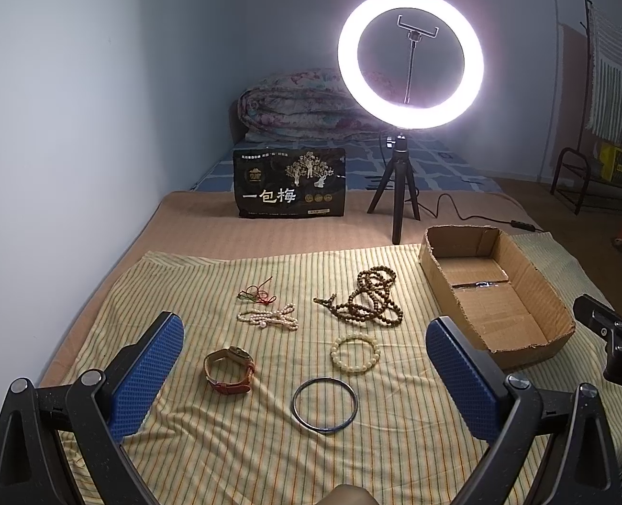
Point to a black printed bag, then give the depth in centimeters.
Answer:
(290, 190), 60.0 centimeters

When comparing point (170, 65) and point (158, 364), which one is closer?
point (158, 364)

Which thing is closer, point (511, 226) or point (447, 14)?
point (447, 14)

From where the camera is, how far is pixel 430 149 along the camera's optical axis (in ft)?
3.859

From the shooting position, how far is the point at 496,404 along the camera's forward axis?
5.8cm

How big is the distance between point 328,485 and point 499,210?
727mm

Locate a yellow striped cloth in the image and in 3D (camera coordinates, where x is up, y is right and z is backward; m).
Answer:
[229, 457], at (-0.207, -0.078, -0.233)

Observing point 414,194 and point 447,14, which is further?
point 414,194

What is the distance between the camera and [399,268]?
0.477m

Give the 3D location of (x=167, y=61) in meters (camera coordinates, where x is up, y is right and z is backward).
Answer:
(0.494, -0.375, -0.585)

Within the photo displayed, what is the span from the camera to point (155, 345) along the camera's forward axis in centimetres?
8.3

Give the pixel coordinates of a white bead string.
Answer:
(268, 317)

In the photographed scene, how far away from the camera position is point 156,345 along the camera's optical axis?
3.33 inches

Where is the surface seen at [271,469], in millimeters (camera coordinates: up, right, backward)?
(-211, -36, -227)

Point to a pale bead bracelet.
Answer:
[356,353]

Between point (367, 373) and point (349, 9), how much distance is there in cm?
165.8

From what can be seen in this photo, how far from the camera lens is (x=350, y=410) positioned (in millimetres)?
283

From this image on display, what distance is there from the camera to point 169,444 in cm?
23.4

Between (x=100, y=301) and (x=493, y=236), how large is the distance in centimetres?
68.8

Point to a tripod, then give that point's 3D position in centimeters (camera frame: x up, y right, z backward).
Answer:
[401, 199], at (9.9, 17.3, -53.6)

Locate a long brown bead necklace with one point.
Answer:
[365,300]

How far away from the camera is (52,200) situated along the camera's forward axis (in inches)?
12.34

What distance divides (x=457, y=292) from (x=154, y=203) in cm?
67.0
